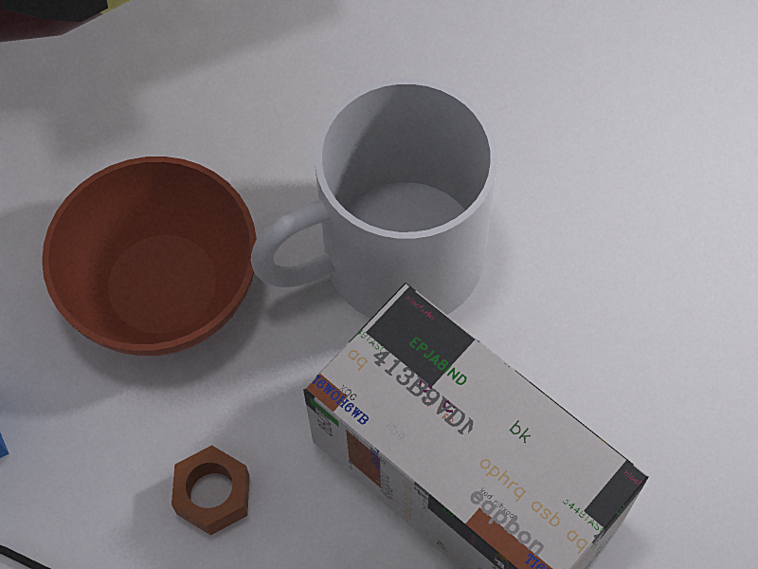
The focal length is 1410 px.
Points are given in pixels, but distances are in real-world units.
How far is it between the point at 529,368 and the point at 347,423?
12.2cm

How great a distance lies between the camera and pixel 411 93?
0.626m

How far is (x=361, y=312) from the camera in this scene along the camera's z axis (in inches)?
26.65

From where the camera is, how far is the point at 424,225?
27.26 inches

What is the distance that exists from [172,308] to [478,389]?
0.558ft

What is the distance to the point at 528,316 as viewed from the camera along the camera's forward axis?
0.677 m

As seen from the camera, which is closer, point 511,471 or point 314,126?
point 511,471

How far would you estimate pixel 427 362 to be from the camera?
0.589m

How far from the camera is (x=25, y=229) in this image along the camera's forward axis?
2.293 feet

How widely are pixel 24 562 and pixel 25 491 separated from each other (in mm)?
34

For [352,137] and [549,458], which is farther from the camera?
[352,137]

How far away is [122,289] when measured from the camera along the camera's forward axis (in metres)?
0.680

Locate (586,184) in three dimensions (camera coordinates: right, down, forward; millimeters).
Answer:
(104, -50, 705)

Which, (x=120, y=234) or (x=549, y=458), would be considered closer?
(x=549, y=458)

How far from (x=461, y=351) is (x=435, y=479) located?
0.185ft

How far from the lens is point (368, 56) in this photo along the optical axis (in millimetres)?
737

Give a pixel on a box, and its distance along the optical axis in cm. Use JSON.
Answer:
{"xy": [467, 445], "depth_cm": 57.4}

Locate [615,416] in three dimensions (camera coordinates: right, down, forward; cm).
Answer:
(11.0, 6.1, 65.6)

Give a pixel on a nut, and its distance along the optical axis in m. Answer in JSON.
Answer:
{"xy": [203, 468], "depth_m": 0.637}
